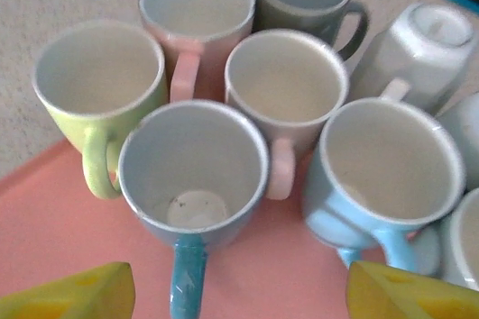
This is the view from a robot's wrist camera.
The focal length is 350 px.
Tell me the horizontal and vertical moves to align the end effector with the pink-handled mug seen at (286, 77).
(1) 35 mm right; 5 mm up
(2) 35 mm left; 5 mm up
-> 1
Are my fingertips within 100 mm of the pink tray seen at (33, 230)?
(1) Yes
(2) No
-> 2
How far into the scene is the pale blue mug seen at (384, 177), counting from the camera?
(1) 251 mm
(2) 157 mm
-> 1
Which side would I find the pale blue mug seen at (384, 177) on relative to my fingers, left or right?
(1) left
(2) right
-> 2
